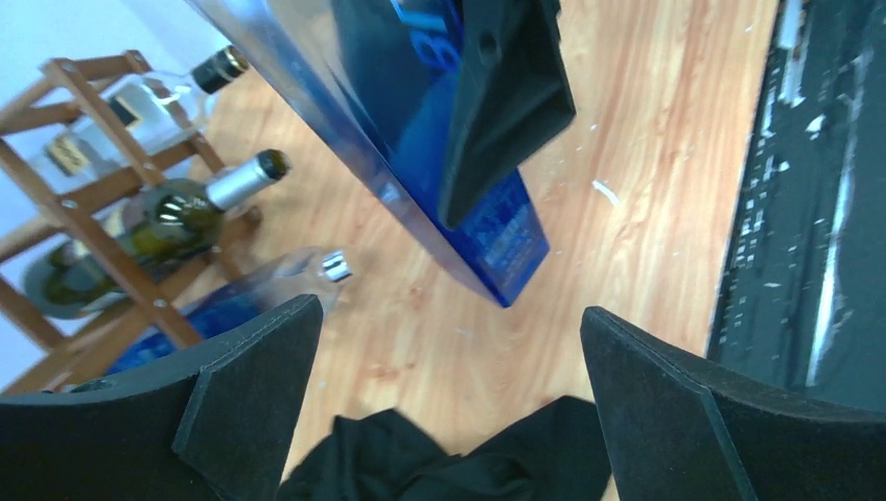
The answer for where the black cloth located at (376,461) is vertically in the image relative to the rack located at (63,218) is down.
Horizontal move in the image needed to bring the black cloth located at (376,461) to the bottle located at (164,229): left.
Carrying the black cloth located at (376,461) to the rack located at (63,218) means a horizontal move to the left in the frame.
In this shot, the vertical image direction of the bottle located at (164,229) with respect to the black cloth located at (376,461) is up.
